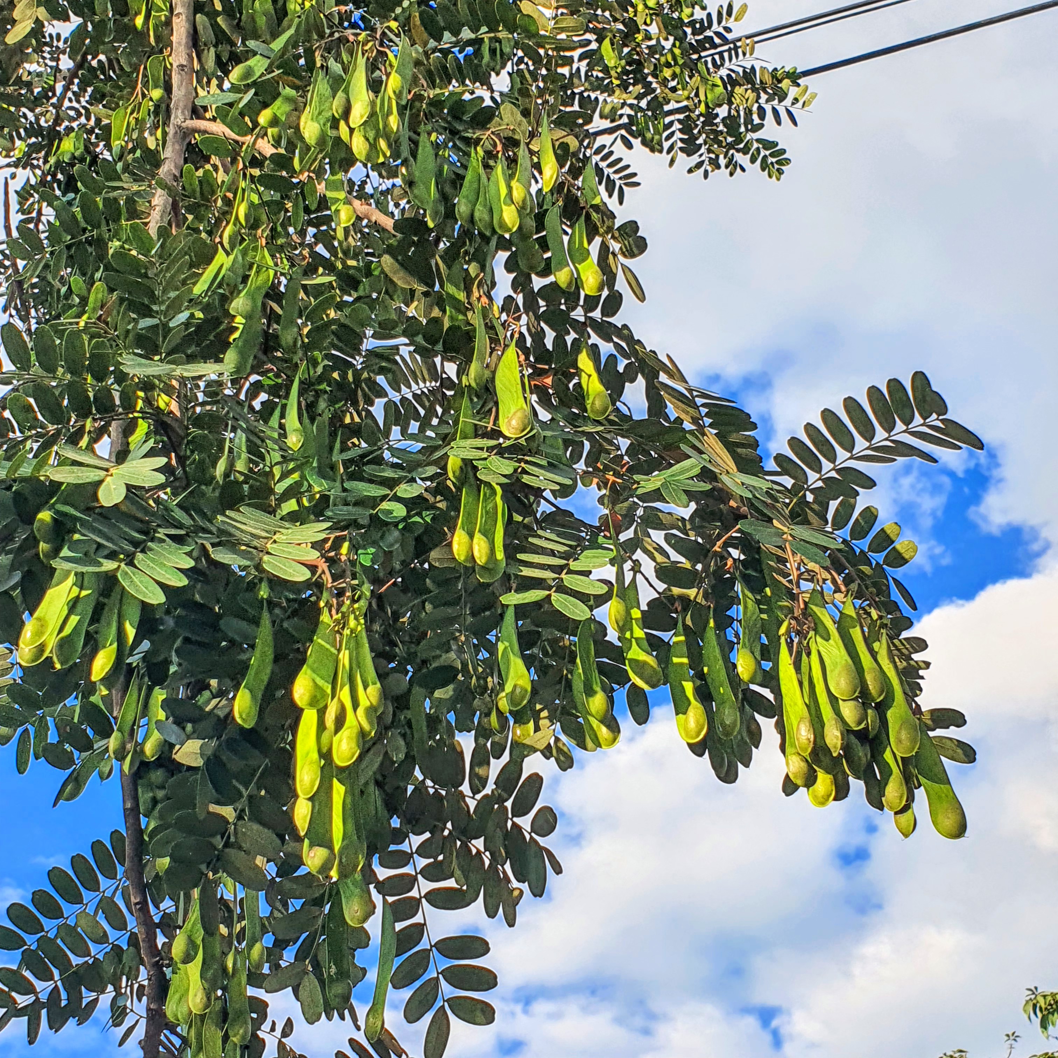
Input: What depth would a depth sensor at the camera report for the pod cluster at <336, 751> (centimeters)?
Output: 96.7 centimeters.
Input: In this photo, does the hanging pod at <345, 705> lie less than 60 centimeters from the point the shot was taken from? Yes or no?
Output: No.
Input: the yellow-green pod at <896, 704> vs the tree branch at <268, 151>, which is further away
Output: The tree branch.
Input: What is the direct line distance between pixel <549, 701> and pixel <792, 660> (centimeters)?
Output: 21.0 centimeters.
Input: i need the depth for pixel <549, 701>
Answer in centimeters.
Output: 119.6 centimeters.
Input: So how far away from us is pixel <109, 372> in this picture (centimeters)?
Output: 108.6 centimeters.
Input: Judge whether pixel <781, 587> lies more than 40 centimeters away from the camera. Yes or no?
Output: Yes.
Input: If I drew a straight line from pixel <109, 372> to the tree branch at <268, 151>, how long would it be (centimeters)?
Output: 31.4 centimeters.
